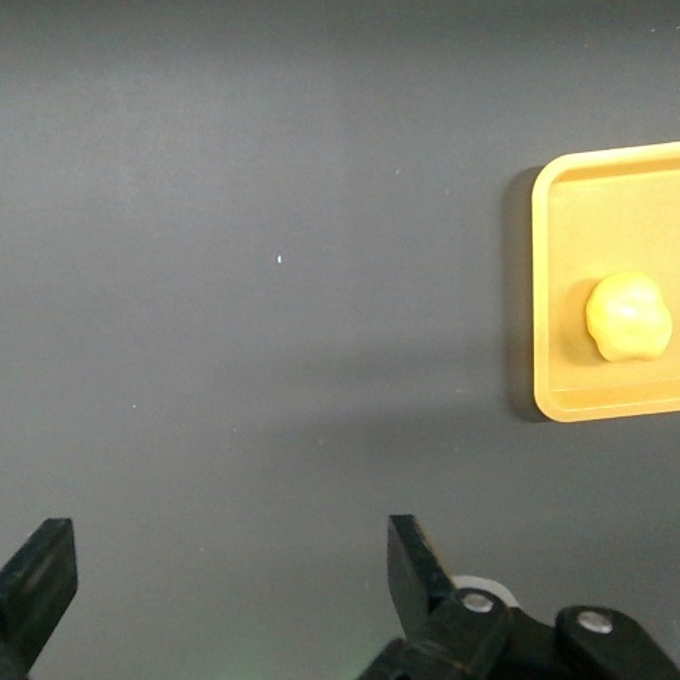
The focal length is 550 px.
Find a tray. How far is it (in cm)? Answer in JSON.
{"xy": [614, 211], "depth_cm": 54.0}
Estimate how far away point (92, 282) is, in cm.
56.0
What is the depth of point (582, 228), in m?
0.54
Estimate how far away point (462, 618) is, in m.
0.10
